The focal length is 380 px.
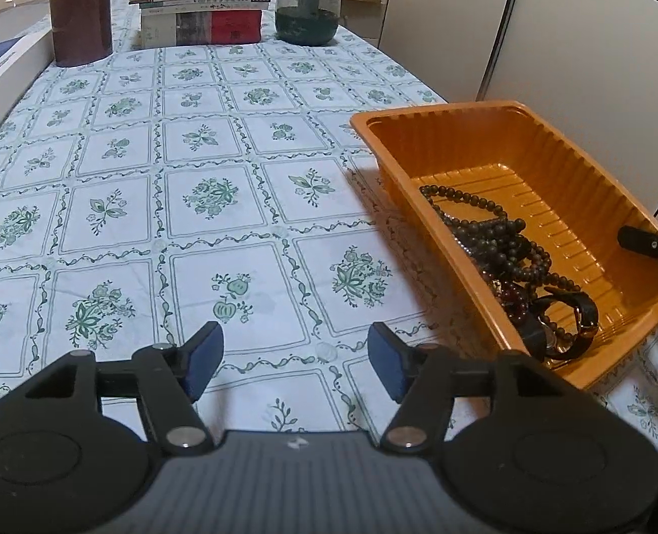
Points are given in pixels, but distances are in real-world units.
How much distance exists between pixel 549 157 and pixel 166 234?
0.351m

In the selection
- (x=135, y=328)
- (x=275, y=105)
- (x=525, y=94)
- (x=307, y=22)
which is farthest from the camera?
(x=525, y=94)

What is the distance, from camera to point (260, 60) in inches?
20.03

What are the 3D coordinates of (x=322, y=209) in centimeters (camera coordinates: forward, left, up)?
(29.1, 0.5, 4.5)

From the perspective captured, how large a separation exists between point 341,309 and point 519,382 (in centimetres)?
15.1

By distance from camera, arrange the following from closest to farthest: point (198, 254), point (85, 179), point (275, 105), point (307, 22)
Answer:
point (198, 254) → point (85, 179) → point (275, 105) → point (307, 22)

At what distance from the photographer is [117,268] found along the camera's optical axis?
0.218 metres

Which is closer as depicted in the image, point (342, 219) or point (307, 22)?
point (342, 219)

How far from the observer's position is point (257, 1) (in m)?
0.515

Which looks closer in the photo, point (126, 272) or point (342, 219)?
point (126, 272)

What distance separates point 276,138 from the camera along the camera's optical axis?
353mm

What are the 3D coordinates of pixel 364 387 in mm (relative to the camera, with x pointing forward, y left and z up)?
(197, -20, -65)

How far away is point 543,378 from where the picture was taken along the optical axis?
0.078m

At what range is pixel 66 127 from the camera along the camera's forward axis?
32.0 cm

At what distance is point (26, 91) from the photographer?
0.378 m

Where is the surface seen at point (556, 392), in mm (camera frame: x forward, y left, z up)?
(73, -53, -30)

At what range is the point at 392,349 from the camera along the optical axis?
0.364 feet

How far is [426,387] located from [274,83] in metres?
0.471

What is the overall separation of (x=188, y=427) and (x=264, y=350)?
0.140m

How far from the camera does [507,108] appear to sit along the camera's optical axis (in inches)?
12.97

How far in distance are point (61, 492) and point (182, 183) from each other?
278mm

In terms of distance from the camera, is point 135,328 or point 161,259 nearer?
point 135,328

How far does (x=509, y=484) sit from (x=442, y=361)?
0.046 metres
